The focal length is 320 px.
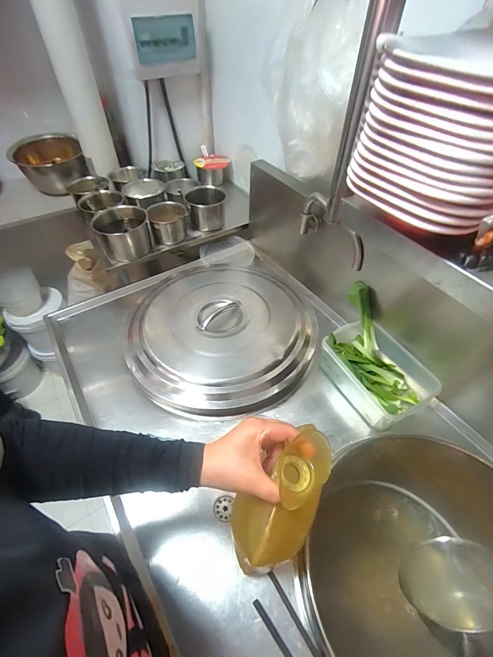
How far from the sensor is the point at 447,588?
0.53m

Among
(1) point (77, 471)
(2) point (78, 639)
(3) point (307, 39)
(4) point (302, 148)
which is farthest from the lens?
(4) point (302, 148)

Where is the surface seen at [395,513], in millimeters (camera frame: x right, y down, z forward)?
(350, 438, 744)

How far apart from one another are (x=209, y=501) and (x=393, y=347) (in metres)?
0.53

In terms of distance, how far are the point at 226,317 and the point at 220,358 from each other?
0.420 feet

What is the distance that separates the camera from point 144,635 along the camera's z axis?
293mm

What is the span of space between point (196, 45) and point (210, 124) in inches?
8.96

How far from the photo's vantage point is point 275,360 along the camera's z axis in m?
0.69

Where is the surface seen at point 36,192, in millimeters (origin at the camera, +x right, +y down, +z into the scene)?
(-720, -467, 1084)

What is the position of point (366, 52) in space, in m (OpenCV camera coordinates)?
(0.138, -0.317, 0.363)

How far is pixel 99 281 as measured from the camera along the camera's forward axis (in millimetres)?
1218

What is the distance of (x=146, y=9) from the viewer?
77.8 centimetres

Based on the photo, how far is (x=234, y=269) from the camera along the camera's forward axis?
918mm

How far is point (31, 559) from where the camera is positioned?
0.21 meters

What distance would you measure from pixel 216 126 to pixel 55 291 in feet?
3.05

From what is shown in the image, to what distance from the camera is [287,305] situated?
31.83 inches

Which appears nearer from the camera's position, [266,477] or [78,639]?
[78,639]

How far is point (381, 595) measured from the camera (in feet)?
2.13

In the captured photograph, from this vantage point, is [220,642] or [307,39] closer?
[220,642]

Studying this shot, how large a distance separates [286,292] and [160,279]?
361mm

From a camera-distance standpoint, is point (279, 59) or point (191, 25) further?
point (191, 25)

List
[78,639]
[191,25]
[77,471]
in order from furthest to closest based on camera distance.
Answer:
1. [191,25]
2. [77,471]
3. [78,639]

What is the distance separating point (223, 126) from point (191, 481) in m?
1.22
